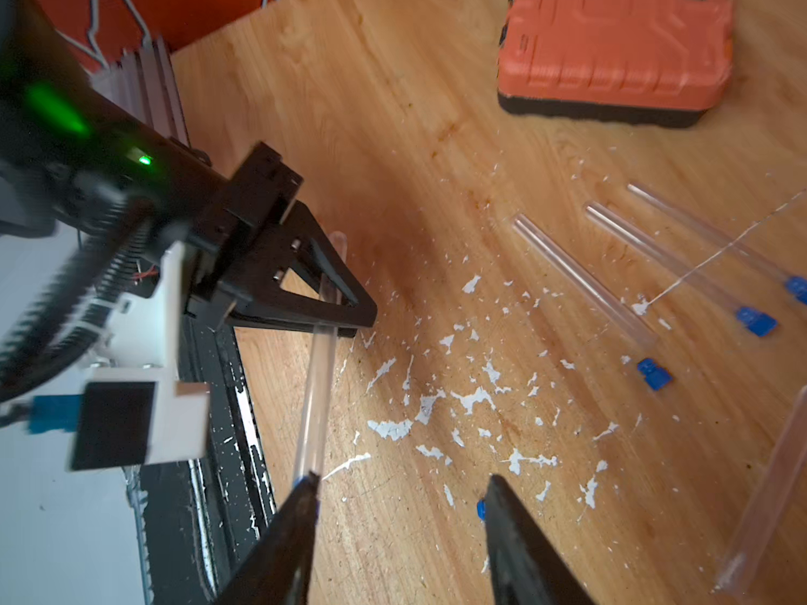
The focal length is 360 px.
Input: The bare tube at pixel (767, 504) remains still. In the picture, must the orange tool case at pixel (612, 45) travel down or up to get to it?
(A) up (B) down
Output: B
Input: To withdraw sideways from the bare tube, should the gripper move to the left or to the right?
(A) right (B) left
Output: B
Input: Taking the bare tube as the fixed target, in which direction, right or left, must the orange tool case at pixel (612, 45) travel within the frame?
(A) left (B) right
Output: B
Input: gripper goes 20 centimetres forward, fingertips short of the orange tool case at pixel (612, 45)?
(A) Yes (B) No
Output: A
